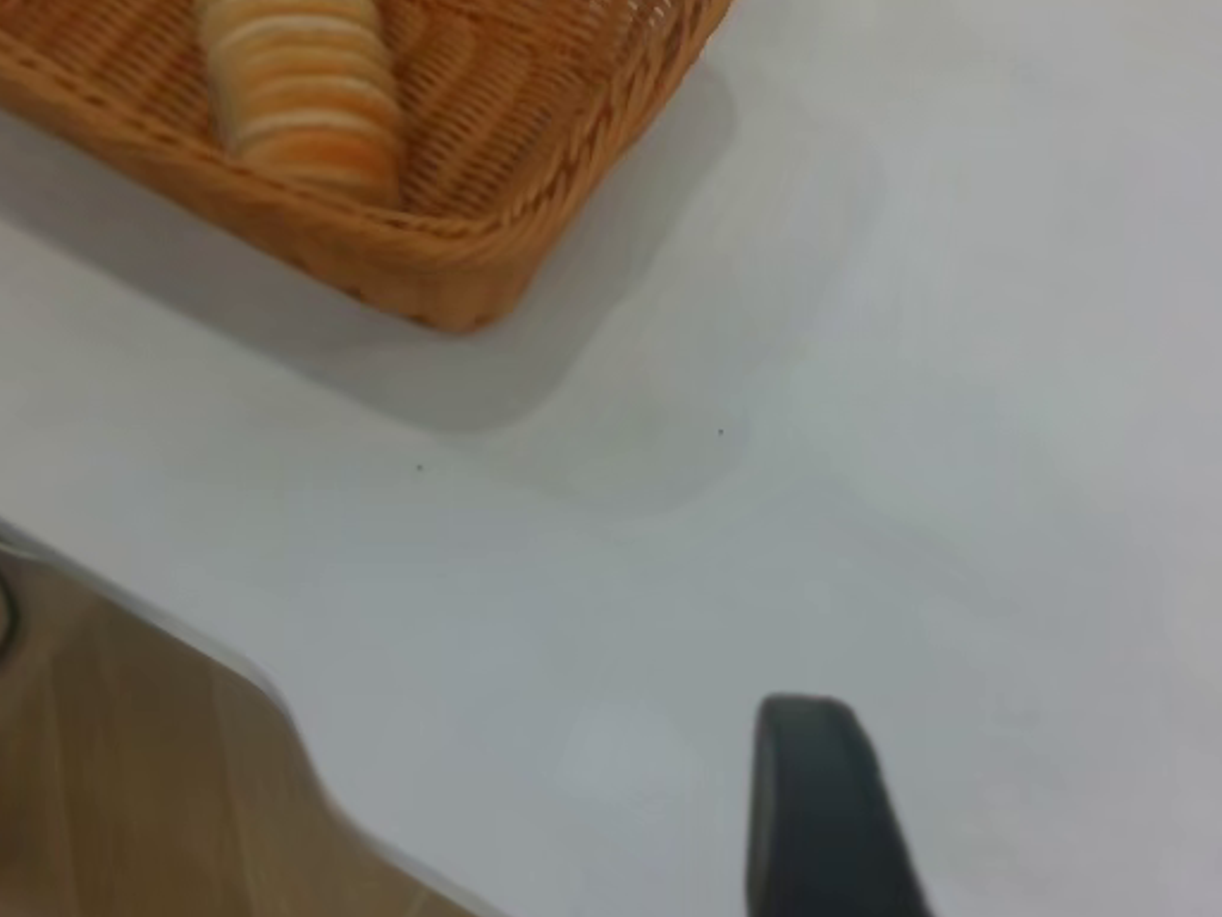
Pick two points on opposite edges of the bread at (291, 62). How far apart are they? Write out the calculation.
Physical size ≈ 6.0 cm
Edge pixels: (211, 79), (382, 44)
Apparent size = √((382 − 211)² + (79 − 44)²) = 175 px
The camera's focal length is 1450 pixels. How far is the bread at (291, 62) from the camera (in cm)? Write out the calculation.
Distance = focal length × physical size ÷ apparent size = 1450 × 6.0 ÷ 175 = 49.7 cm
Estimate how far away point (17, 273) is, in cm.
51.2
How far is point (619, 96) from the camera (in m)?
0.444
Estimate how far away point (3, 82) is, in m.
0.453
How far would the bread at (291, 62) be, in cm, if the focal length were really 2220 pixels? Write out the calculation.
Distance = focal length × physical size ÷ apparent size = 2220 × 6.0 ÷ 175 = 76.1 cm
